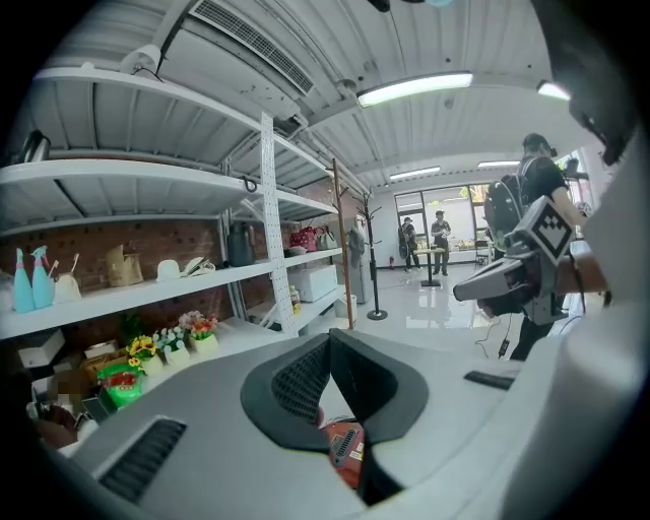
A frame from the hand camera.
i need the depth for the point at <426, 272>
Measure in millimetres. approximately 3965 mm
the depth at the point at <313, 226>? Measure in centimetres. approximately 233.8 cm
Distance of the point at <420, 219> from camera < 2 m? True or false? false
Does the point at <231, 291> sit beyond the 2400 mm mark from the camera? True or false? false
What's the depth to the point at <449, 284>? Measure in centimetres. approximately 270.2 cm
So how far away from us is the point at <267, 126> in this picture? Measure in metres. approximately 0.746 m
